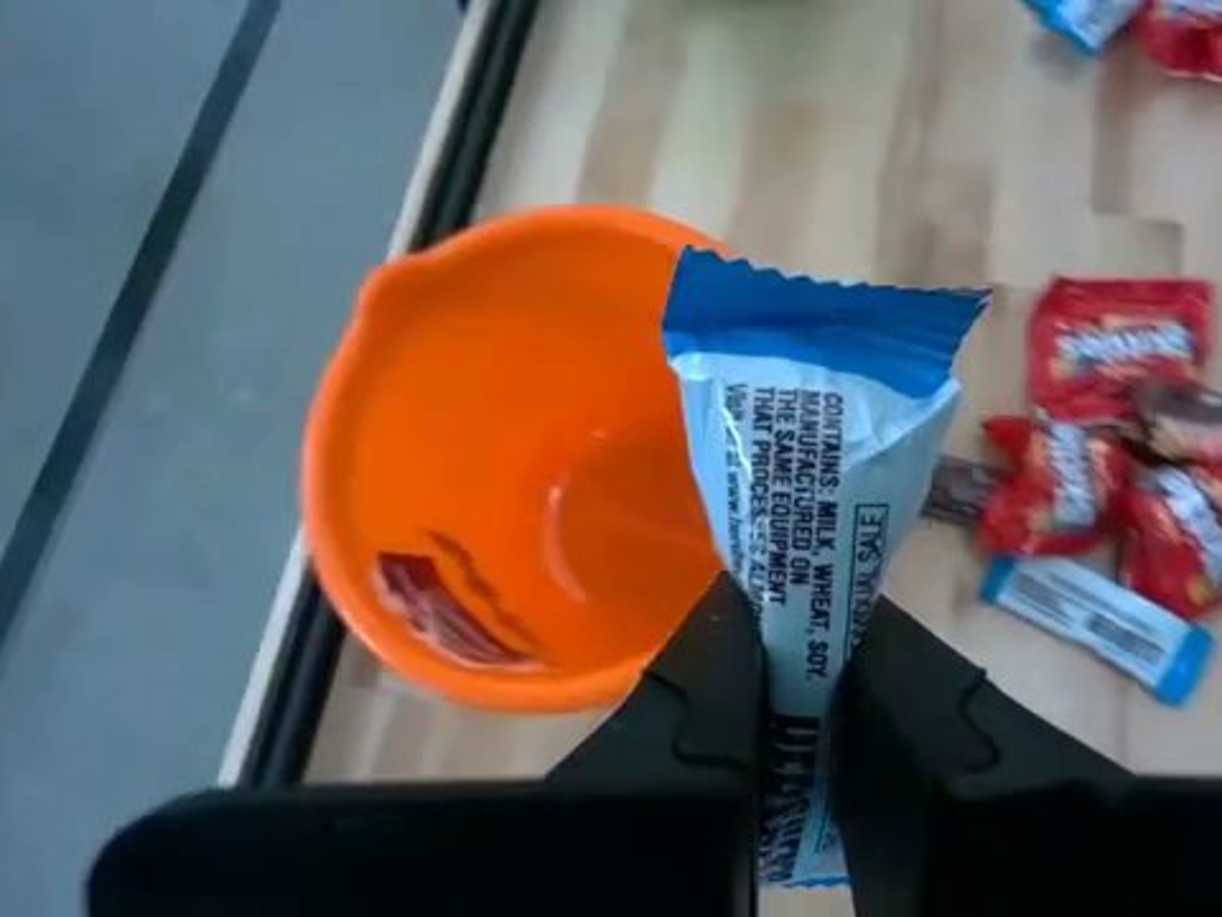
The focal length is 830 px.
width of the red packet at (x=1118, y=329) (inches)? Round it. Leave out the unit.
3
